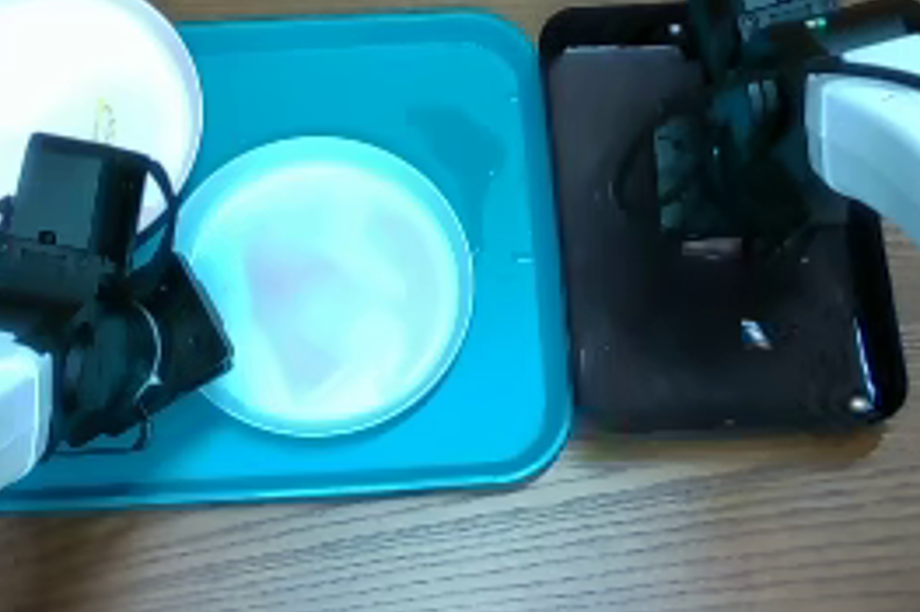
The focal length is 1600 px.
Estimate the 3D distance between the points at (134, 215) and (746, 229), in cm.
33.3
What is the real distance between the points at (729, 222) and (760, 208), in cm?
2.7
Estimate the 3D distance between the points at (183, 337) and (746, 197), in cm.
29.7
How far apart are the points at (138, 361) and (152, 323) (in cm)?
3.4
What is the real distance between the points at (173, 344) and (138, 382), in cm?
3.7
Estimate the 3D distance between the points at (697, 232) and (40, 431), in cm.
39.4
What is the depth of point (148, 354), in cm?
79.3
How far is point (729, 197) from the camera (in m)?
0.831
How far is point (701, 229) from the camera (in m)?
0.854
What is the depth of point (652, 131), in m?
0.862
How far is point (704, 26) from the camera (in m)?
0.784
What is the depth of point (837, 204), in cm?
85.4
